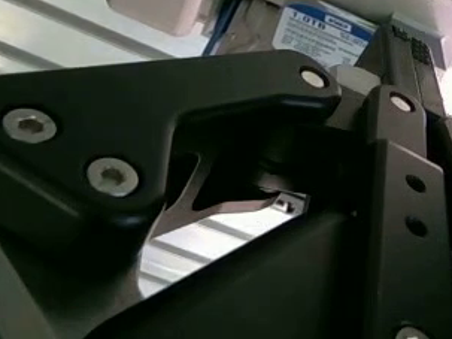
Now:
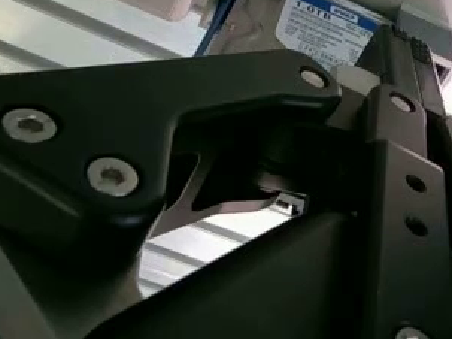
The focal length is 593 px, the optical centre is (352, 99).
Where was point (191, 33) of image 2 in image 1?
[195, 42]
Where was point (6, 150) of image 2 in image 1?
on the gripper
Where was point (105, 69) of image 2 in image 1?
on the gripper
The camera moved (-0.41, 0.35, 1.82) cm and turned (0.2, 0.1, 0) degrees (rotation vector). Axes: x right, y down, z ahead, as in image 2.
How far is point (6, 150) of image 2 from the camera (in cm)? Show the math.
Match in image 1: it moves with the camera, so can't triangulate
Depth by eye ≈ 6.9 cm
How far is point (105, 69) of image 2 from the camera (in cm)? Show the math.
Match in image 1: it moves with the camera, so can't triangulate
Depth by eye ≈ 8.9 cm
